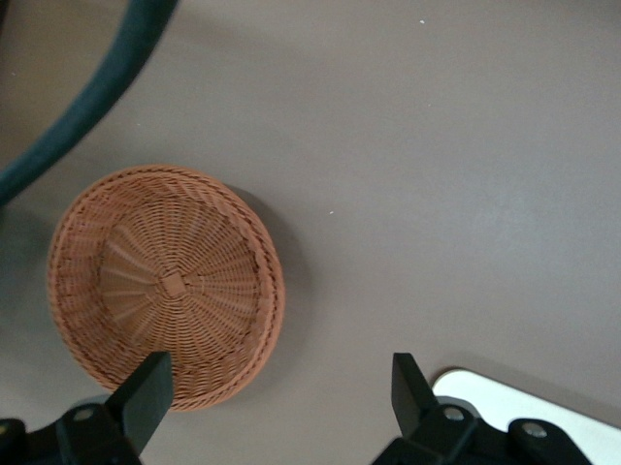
At what distance from the camera does the whole basket located at (166, 285) appear? Measure in centimeters.

About 47.4 cm

I need to know: is the tray located at (578, 429) over 60 cm from the camera?

No

Along the viewing direction, how far away is the spot at pixel (41, 91)? Measure in centimeters.

About 48.3 cm

Estimate the real-world distance between the spot at pixel (41, 91) and the whole basket located at (166, 285). Measure in centimeters.

About 30.0 cm

What's the 3D distance the spot at pixel (441, 31) to the tray located at (578, 429)? Measure in centimeters.

About 48.8 cm

Is the spot at pixel (441, 31) less than 80 cm away from where the picture was taken?

Yes

Give me the range from the camera to the spot at pixel (441, 185). Measure in centimeters.

About 43.3 cm

How far away from the viewer does the spot at pixel (428, 134) sit? Measure in centimeters.

About 42.9 cm

